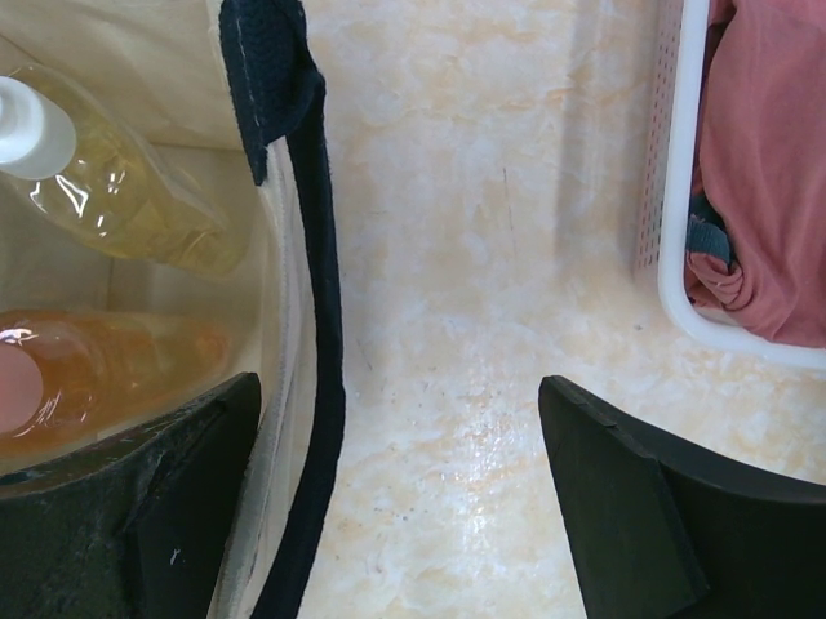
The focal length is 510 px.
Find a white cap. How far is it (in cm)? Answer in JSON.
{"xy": [39, 141], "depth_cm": 17.0}
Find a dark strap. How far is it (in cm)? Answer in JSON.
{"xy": [276, 83], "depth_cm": 10.9}
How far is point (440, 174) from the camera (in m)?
0.36
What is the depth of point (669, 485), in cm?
7.8
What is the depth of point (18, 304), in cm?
25.6
